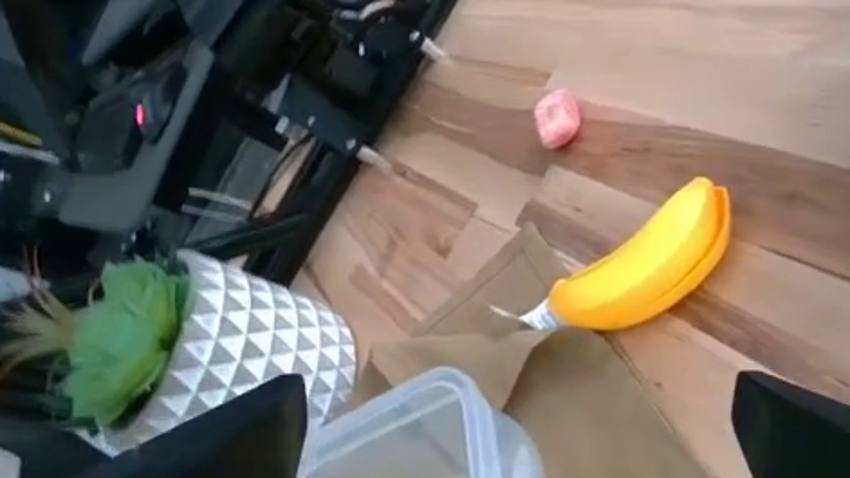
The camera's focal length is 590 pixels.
Quick one: tapping the spiky plant to move it farther from the banana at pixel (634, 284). left or right side, as seen in the image? Answer: right
If the banana should be pushed away from the spiky plant, do the fingers go on its left or right side in the camera image? Answer: left
